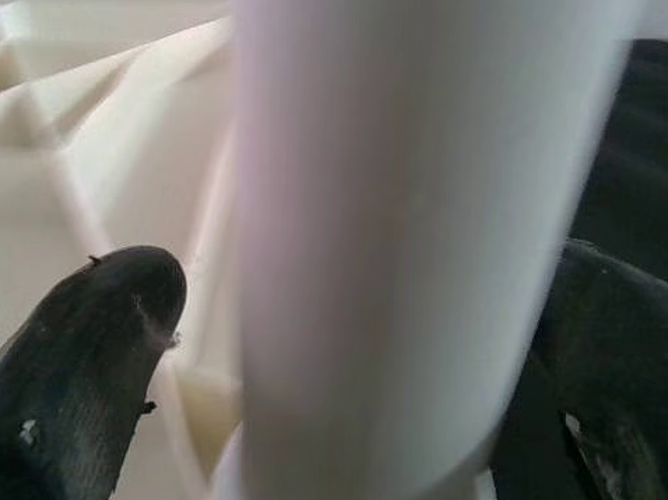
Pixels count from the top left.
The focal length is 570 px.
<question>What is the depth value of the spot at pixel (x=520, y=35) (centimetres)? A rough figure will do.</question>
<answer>4 centimetres</answer>
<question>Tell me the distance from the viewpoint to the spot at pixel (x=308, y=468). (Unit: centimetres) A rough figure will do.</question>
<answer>7 centimetres</answer>
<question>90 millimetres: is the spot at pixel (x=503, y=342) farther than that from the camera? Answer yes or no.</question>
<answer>No</answer>
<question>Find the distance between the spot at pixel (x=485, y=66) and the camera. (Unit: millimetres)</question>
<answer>38 millimetres</answer>
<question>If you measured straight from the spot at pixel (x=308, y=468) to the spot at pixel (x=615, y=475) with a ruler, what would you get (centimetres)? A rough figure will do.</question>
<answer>4 centimetres</answer>
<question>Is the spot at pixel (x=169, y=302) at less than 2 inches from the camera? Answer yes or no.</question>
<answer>No</answer>
